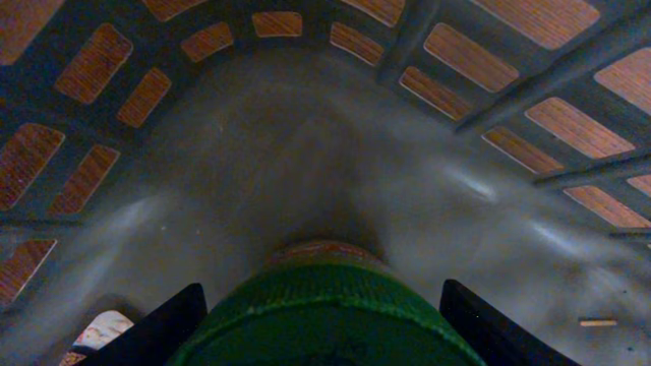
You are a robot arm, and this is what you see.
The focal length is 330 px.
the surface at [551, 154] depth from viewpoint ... 10.6 cm.
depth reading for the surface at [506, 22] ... 7.7 cm.
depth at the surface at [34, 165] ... 8.9 cm.
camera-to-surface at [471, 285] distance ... 13.2 cm.
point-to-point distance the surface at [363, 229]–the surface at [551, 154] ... 7.0 cm.
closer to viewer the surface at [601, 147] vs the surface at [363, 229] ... The surface at [601, 147].
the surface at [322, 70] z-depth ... 12.8 cm.
